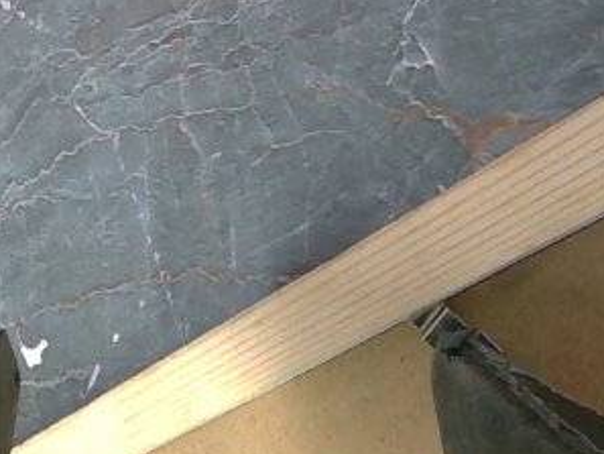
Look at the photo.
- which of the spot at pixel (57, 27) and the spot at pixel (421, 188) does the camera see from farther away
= spot at pixel (57, 27)
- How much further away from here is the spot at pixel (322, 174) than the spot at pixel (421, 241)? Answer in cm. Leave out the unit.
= 2.9
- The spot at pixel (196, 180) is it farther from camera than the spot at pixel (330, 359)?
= Yes.
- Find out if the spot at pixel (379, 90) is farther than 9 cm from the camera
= Yes.
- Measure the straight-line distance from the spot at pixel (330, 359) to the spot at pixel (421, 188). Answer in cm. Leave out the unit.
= 3.7
